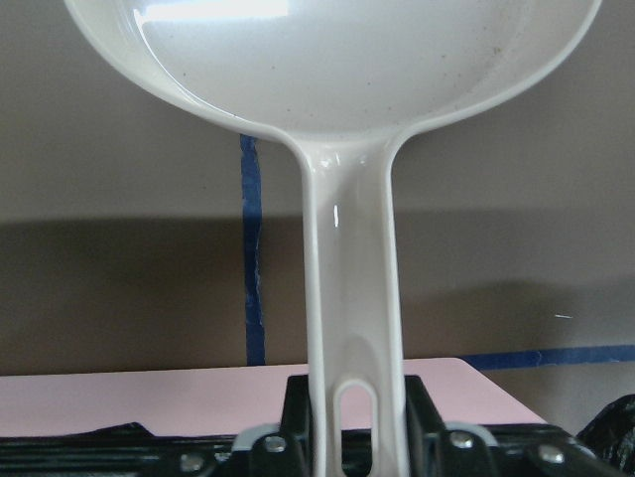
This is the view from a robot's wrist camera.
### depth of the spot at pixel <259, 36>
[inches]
It's roughly 7.9 inches from the lens.

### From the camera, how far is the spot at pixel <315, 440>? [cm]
Roughly 13.7 centimeters.

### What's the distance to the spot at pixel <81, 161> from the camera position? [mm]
That's 245 millimeters.

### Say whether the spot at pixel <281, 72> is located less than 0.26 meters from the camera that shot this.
Yes.

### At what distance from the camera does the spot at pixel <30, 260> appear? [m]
Maybe 0.251 meters.

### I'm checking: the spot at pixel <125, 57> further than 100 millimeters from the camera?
Yes.

